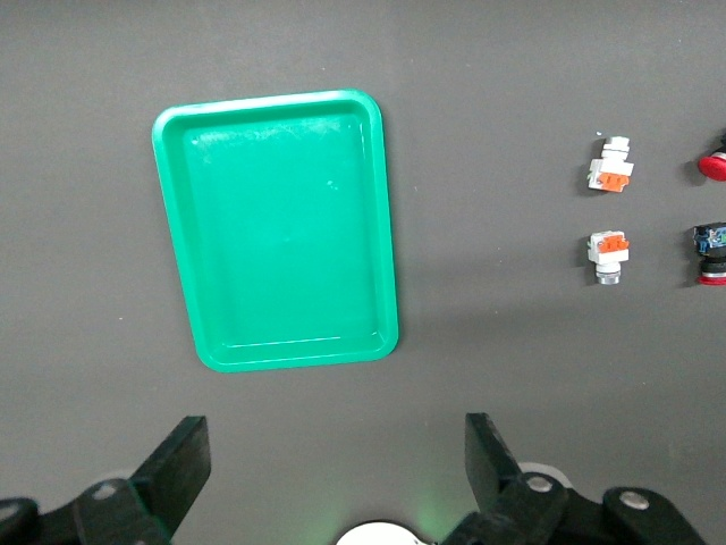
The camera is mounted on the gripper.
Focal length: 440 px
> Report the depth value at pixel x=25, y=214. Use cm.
~55.0 cm
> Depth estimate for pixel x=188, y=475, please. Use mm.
~135 mm
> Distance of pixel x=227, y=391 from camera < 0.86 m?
yes
